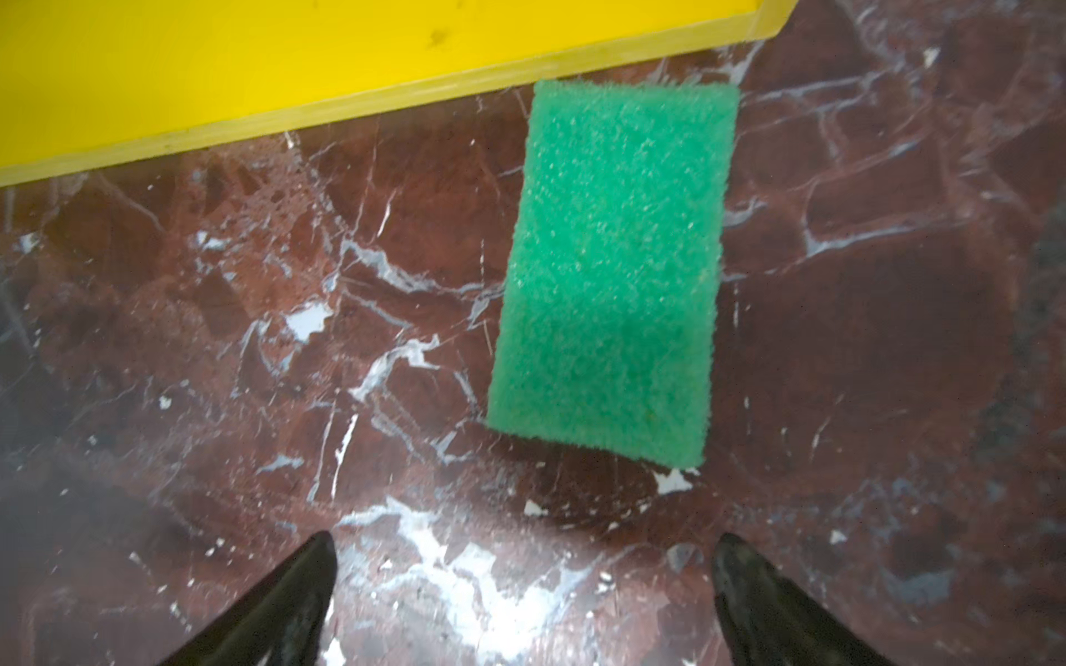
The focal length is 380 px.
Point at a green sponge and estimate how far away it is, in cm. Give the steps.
Position in the image: (627, 144)
Edge pixels: (510, 257), (718, 278)
Apparent size = sqrt((718 - 510)**2 + (278 - 257)**2) = 209 px
Real size ~ 7.0 cm
Distance from the camera = focal length * real size / apparent size = 380 * 7.0 / 209 = 12.7 cm
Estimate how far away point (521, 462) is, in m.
0.140
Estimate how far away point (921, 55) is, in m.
0.132
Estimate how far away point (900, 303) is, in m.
0.125
